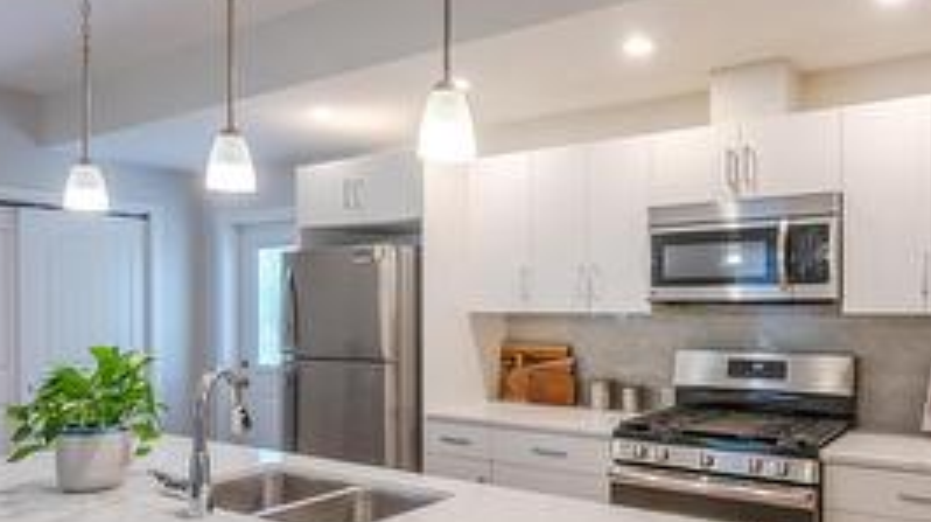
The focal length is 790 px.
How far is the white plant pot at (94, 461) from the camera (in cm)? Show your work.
Endpoints: (53, 451), (133, 451)
True size ≈ 20.7 cm
Apparent size = 133 - 53 = 80 px
Distance = focal length · true size / apparent size = 790 · 20.7 / 80 = 204.4 cm
